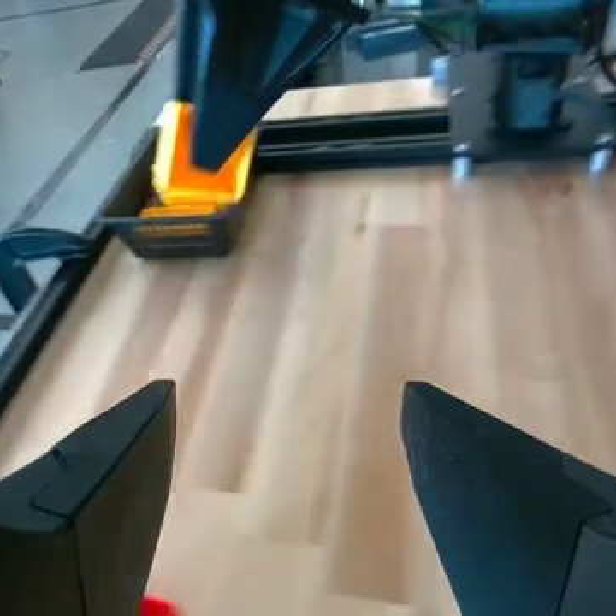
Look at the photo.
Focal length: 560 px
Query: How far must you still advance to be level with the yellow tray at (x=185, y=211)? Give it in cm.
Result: 36.9 centimetres or so.
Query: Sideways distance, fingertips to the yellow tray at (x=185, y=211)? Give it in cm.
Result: Roughly 6.4 centimetres left.
